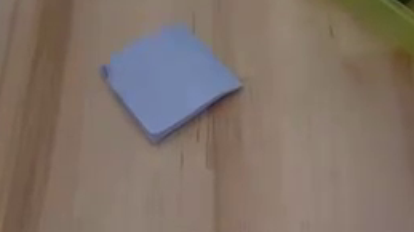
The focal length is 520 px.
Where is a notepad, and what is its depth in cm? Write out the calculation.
Pixel: (170, 80)
Edge pixels: (123, 106), (209, 49)
Span in the image = sqrt((209 - 123)^2 + (106 - 49)^2) = 103 px
True span: about 7.7 cm
Depth = focal length * true span / span in the image = 520 * 7.7 / 103 = 38.9 cm
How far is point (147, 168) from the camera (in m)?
0.344
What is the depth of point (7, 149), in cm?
36.1
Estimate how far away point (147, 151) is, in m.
0.349
